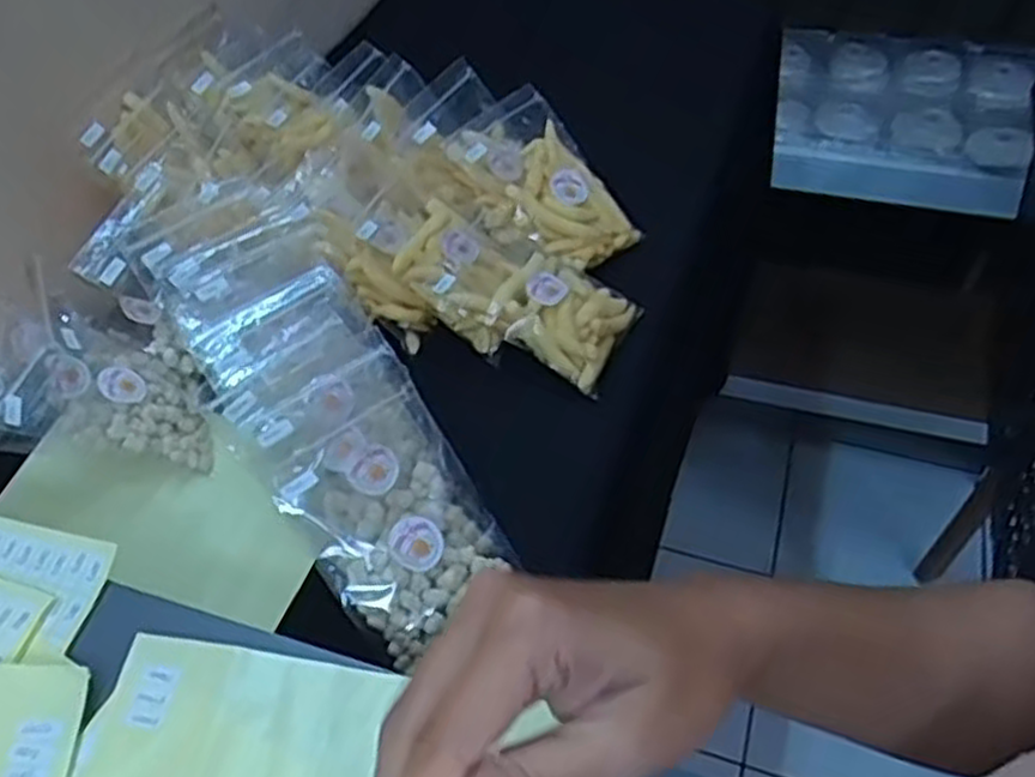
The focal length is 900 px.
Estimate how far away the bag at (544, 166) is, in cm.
66.1
